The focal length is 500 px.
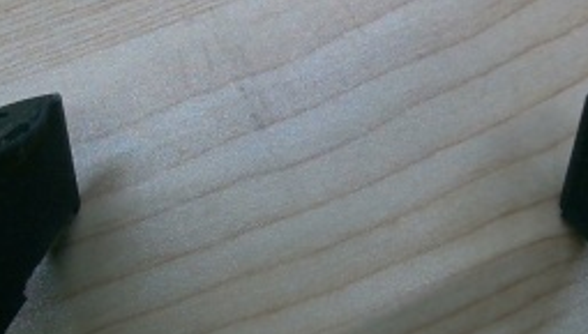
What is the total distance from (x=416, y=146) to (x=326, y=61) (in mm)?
26

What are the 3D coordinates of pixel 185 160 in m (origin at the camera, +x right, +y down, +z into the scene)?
(-0.021, -0.001, 0.098)

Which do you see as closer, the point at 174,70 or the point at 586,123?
the point at 586,123

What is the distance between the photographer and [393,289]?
0.09m

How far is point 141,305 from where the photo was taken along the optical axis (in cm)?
8.9

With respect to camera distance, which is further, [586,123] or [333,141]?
[333,141]

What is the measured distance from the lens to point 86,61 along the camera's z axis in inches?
4.08

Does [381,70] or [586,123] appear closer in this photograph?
[586,123]

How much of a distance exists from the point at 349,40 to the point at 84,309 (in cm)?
7.4

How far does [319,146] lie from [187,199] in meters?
0.03

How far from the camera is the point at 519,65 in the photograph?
0.350 ft

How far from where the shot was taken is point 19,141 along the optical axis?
67mm

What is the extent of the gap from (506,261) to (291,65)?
0.185 ft

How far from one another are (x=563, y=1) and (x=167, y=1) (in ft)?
0.30

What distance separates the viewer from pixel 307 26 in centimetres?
10.8

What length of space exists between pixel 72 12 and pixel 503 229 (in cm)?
10.0

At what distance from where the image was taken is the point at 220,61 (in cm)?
10.5

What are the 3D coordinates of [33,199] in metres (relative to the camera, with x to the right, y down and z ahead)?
(-0.037, 0.005, 0.071)

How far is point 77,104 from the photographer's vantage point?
0.330 feet

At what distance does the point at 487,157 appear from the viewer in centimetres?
10.0

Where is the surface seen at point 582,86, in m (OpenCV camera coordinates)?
(0.061, -0.017, 0.106)
